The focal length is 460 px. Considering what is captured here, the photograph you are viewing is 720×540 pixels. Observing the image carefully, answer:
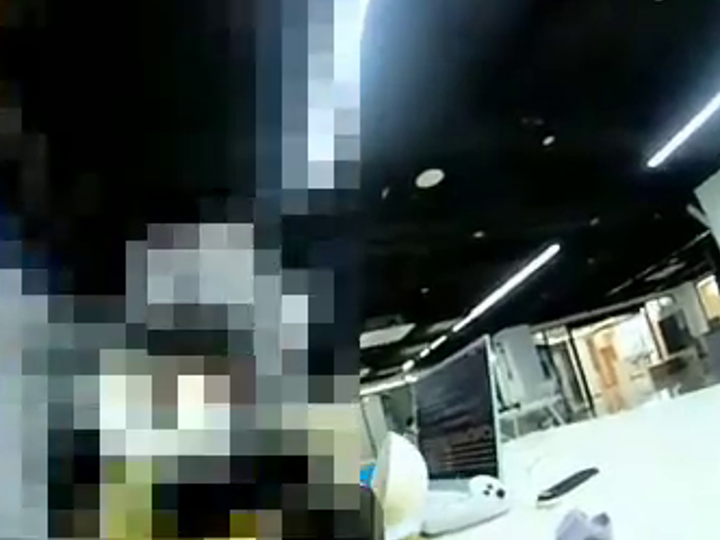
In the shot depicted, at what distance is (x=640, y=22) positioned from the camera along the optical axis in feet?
6.881

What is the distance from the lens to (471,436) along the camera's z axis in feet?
2.340

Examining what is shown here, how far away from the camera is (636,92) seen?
2.707 metres

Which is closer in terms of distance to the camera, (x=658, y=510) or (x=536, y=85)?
(x=658, y=510)

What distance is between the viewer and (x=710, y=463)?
14.92 inches

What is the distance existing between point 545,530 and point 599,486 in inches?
5.80

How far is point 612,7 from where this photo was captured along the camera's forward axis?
199.5 cm

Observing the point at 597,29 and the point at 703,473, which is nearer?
the point at 703,473

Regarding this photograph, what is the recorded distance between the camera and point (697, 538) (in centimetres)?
22.8

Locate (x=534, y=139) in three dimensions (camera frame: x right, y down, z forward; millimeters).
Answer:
(1282, -987, 3121)

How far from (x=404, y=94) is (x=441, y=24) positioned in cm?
52.3

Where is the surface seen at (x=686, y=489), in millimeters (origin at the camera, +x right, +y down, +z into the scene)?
(344, 208, 343)

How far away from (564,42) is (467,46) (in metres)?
0.623

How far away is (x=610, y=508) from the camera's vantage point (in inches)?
15.44

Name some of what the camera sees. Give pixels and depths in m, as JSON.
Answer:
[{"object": "lilac earbud", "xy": [584, 532], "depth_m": 0.321}]

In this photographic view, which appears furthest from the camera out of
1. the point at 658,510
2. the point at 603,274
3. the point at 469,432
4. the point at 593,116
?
the point at 603,274

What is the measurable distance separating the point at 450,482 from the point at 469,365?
22.9cm

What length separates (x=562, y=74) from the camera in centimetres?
252.0
